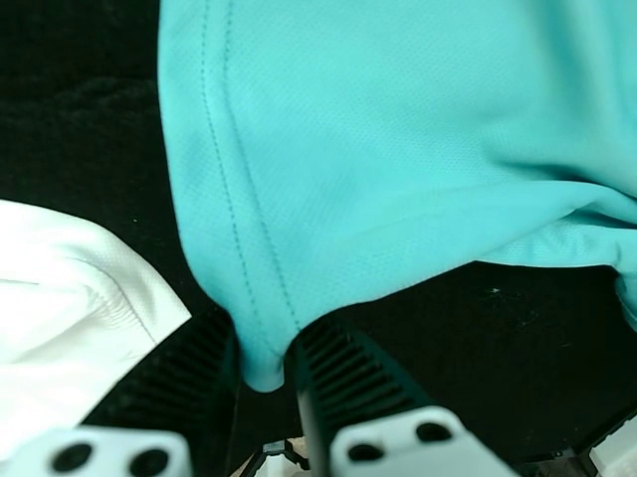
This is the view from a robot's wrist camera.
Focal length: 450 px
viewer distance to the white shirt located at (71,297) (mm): 158
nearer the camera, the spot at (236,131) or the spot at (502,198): spot at (236,131)
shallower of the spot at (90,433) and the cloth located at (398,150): spot at (90,433)
